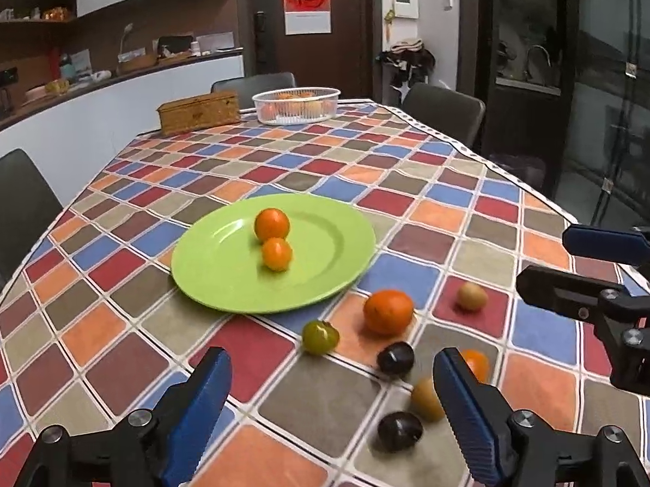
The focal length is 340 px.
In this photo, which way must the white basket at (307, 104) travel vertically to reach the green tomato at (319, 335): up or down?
Down
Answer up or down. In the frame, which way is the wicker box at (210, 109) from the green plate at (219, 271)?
Up
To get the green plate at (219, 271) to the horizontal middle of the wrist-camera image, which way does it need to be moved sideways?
Right
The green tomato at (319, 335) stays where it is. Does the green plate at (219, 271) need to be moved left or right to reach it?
Right
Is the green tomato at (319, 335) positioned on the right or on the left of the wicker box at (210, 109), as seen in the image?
Right
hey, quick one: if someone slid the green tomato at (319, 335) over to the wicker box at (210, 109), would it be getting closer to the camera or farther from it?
Farther
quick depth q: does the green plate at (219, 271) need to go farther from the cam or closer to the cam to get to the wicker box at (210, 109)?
Farther
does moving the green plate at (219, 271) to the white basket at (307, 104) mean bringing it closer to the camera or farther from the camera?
Farther
